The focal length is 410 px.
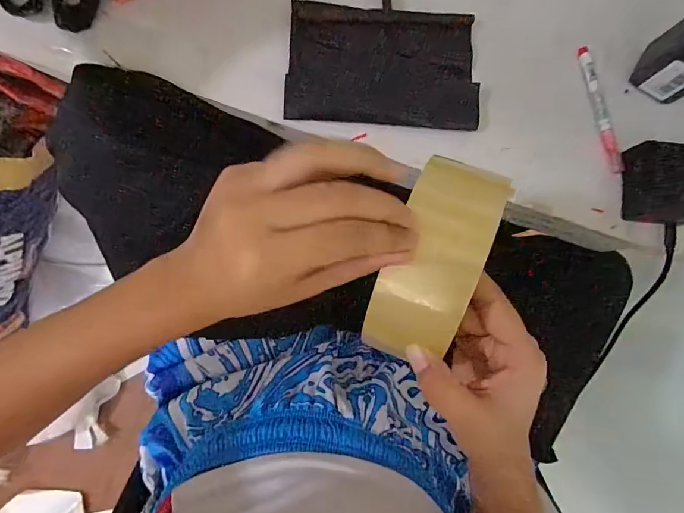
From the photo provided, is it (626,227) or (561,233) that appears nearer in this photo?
(626,227)

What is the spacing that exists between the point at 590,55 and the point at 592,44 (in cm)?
1.4

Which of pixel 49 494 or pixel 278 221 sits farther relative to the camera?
pixel 49 494

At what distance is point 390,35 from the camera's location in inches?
16.81

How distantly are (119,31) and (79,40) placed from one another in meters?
0.038

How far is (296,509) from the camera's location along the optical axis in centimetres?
27.6

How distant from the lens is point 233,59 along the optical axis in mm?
408

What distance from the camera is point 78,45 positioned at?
0.392 meters

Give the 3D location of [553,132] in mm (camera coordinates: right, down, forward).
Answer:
(221, -130, 432)

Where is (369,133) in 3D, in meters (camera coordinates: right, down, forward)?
(0.028, -0.125, 0.421)

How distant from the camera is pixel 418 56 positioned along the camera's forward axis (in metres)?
0.429

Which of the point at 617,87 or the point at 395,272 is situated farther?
the point at 617,87

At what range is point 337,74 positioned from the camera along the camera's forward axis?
418 millimetres

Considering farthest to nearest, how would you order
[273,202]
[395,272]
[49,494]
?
[49,494] → [395,272] → [273,202]

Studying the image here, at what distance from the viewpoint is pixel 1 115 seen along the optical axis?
67.3 centimetres

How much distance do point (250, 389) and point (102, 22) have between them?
379 millimetres

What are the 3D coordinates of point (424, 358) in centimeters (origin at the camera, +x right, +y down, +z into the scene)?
(4.4, 5.5, 22.3)

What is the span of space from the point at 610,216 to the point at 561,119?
0.374ft

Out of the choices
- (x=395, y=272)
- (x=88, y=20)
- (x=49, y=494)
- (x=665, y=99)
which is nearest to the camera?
(x=395, y=272)

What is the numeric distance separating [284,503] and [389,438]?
0.358 ft

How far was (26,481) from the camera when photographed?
1105mm

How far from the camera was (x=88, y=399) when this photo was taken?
3.735ft

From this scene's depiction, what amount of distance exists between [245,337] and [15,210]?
1.966 feet
